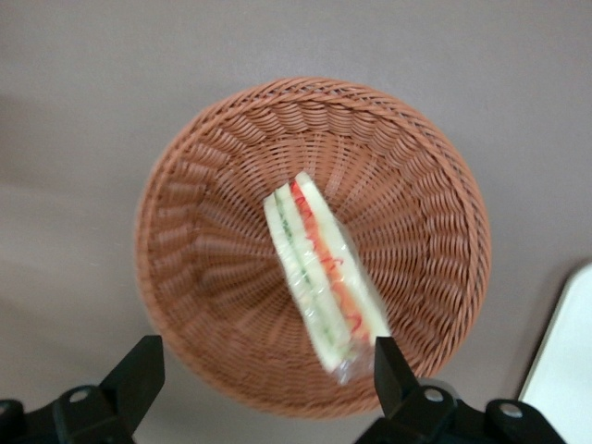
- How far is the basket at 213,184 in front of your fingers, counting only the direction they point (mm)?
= 179
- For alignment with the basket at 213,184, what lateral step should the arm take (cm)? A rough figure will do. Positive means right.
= -7
